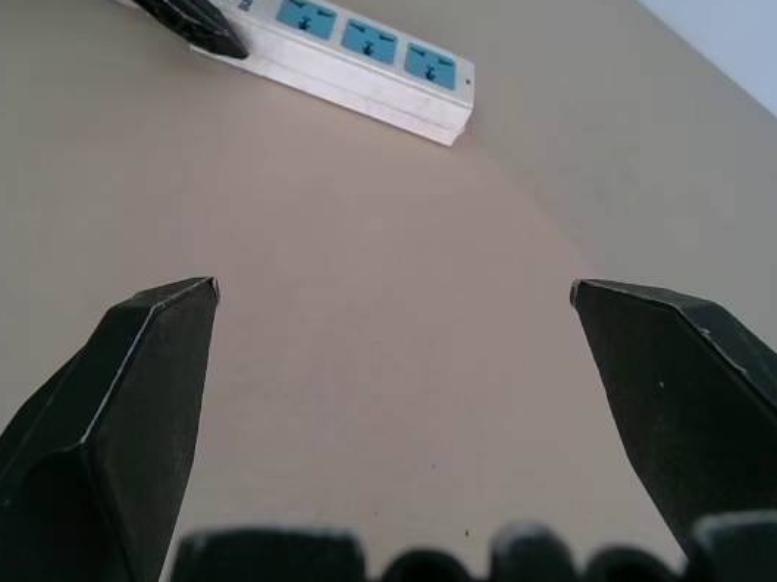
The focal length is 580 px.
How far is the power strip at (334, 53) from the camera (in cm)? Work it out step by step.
True span ≈ 16.0 cm
Endpoints: (222, 11), (472, 106)
Span in the image = √((472 - 222)² + (106 - 11)²) = 267 px
Depth = focal length × true span / span in the image = 580 × 16.0 / 267 = 34.8 cm
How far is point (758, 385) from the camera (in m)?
0.063
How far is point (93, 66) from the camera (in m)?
0.321
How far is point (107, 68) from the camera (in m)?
0.325
